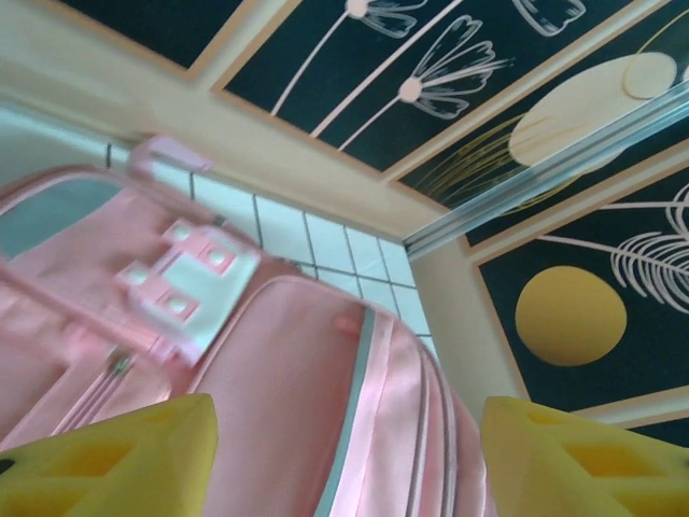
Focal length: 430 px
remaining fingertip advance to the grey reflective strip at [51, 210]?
~20.9 cm
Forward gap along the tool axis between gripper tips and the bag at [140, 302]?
~17.7 cm
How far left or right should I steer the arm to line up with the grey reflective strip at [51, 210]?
Left 20.6 cm
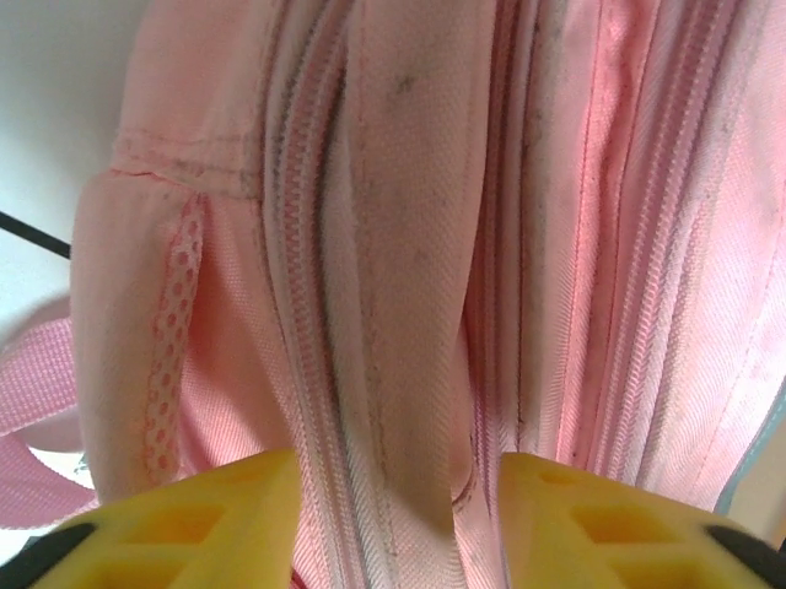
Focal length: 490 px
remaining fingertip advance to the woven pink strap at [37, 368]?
~4.7 cm
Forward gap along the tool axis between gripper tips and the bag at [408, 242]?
~0.9 cm
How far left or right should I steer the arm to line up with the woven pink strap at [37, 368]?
Left 10.5 cm
